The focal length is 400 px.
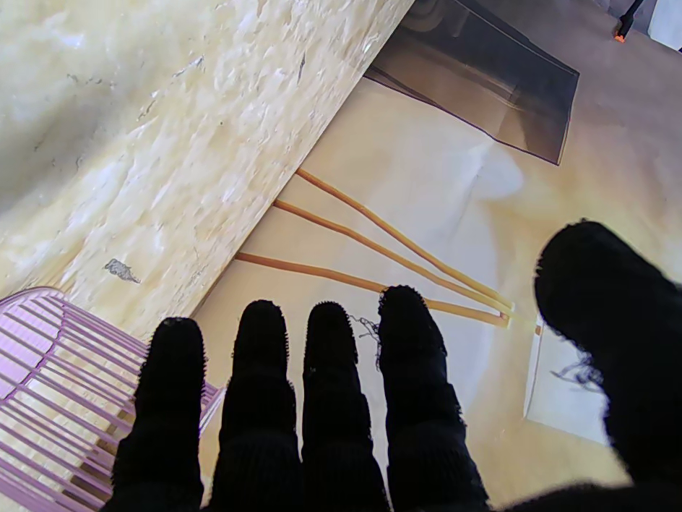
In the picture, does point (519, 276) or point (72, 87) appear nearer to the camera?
point (72, 87)

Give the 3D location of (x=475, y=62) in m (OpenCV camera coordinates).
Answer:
(0.266, -0.381, 0.764)

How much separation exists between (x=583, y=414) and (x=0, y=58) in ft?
1.983

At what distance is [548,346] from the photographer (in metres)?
0.514

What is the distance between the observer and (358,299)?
0.512 meters

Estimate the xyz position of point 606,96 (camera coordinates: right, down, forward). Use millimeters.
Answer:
(547, -328, 784)

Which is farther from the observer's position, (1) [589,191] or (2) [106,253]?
(1) [589,191]

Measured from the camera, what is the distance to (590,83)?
2.610 ft

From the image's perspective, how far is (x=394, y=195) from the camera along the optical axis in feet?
1.922

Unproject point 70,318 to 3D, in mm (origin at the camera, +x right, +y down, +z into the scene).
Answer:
(-145, 34, 216)

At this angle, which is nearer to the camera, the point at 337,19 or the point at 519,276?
the point at 337,19

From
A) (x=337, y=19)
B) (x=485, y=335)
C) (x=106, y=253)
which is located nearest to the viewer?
(x=106, y=253)

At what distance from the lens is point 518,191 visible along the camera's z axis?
2.048ft

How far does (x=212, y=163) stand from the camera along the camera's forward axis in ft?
0.959

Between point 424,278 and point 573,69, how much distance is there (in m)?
0.629

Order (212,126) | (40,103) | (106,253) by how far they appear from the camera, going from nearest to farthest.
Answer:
(40,103)
(106,253)
(212,126)

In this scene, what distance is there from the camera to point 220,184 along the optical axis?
1.085 ft

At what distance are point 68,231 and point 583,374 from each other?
1.878ft

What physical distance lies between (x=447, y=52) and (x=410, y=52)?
3.11 inches

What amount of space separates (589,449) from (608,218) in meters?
0.367

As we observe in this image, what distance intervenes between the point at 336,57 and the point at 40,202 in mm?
361

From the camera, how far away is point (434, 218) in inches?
22.68

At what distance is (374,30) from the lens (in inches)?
21.08
